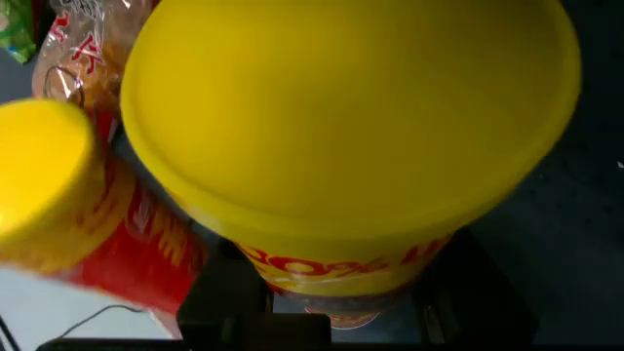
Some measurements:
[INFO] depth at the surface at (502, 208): 309 millimeters.
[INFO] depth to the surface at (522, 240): 293 millimeters.
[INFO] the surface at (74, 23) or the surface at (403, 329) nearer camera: The surface at (403, 329).
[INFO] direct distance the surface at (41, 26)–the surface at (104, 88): 287 millimeters.
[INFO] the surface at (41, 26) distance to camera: 518 millimeters.
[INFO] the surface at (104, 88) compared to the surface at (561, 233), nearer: The surface at (561, 233).
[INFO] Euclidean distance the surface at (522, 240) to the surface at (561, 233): 35 millimeters.
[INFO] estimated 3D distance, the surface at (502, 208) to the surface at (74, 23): 523 millimeters.
